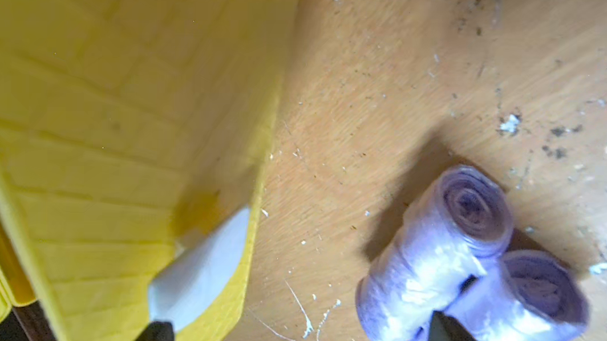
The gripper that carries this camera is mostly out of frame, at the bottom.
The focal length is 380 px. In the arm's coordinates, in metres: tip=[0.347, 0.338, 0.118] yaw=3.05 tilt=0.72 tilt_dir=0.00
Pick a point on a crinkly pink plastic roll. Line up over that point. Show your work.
Crinkly pink plastic roll: pixel (453, 235)
Where the gripper would land: (463, 145)
Error right in the picture ≈ 0.013 m, ignoring height (the point only appears left of the landing spot because of the viewpoint)
Error up in the picture ≈ -0.015 m
Picture right, in the arm's axes = (cos(yaw), sin(yaw)) = (cos(3.05), sin(3.05)) = (-0.996, 0.091)
Picture up, in the arm's axes = (-sin(yaw), cos(yaw)) = (-0.091, -0.996)
Move = error right · picture right + error up · picture up = 0.013 · (-0.996, 0.091) + (-0.015) · (-0.091, -0.996) = (-0.012, 0.016) m
New position = tip + move = (0.347, 0.338) + (-0.012, 0.016) = (0.335, 0.354) m
Length of the move = √((-0.012)² + 0.016²) = 0.02000 m
Lined up to begin with (within 0.02 m)? 0.02000 ≥ 0.02, so no
